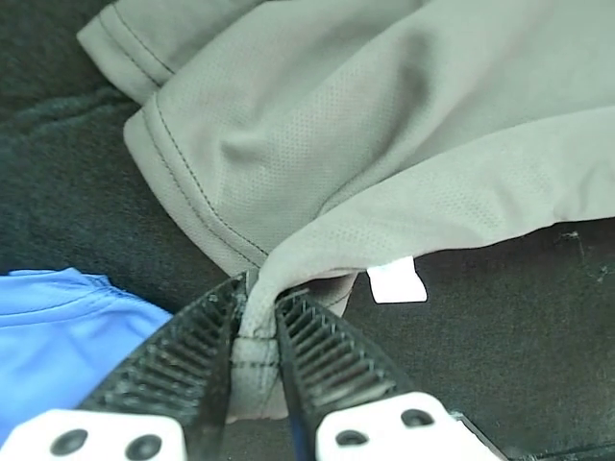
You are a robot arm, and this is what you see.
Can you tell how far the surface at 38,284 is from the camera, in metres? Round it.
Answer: 0.21 metres
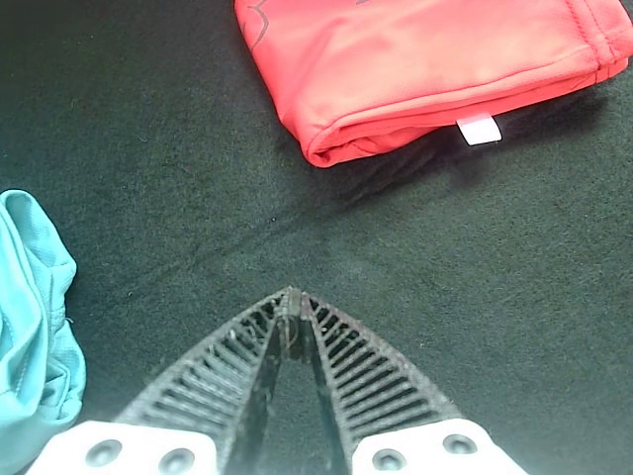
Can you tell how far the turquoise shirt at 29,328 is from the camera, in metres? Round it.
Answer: 0.18 metres
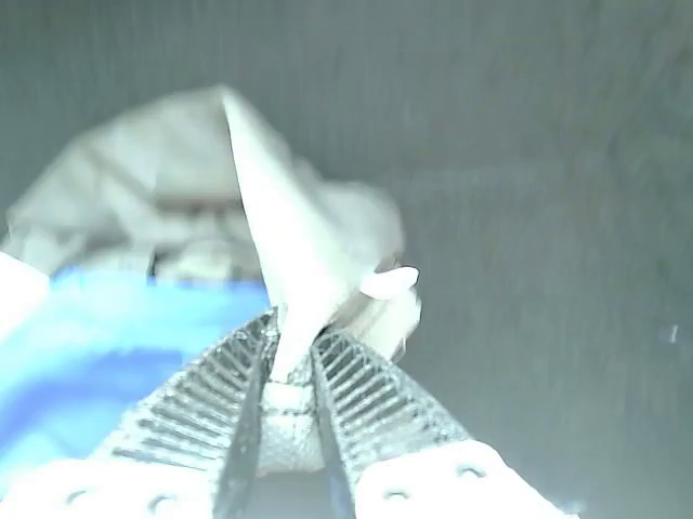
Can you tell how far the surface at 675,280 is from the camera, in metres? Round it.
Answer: 0.26 metres
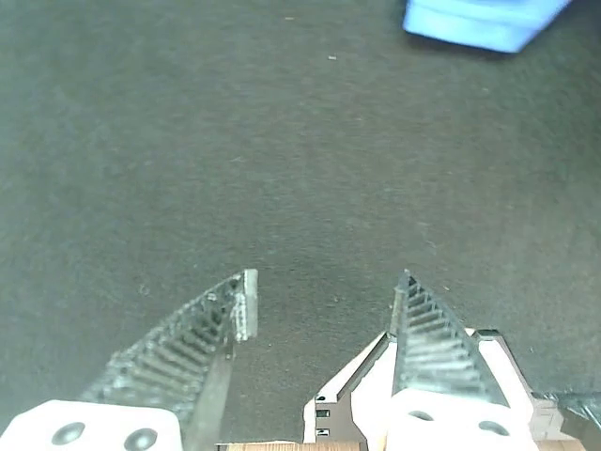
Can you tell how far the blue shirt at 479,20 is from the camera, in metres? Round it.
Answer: 0.19 metres
